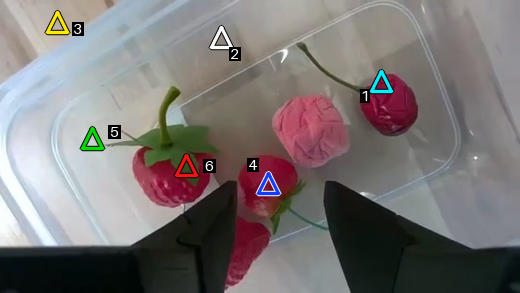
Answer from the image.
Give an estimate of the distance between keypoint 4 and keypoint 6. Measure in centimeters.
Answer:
3.4 cm.
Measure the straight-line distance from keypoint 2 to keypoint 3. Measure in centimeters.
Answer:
8.0 cm.
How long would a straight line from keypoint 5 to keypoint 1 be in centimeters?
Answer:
14.0 cm.
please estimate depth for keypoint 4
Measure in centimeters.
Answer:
10.9 cm.
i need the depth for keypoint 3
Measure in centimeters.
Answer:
12.4 cm.
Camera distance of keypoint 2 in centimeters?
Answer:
11.8 cm.
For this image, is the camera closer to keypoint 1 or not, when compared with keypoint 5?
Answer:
Yes.
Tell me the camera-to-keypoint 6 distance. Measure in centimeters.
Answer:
10.1 cm.
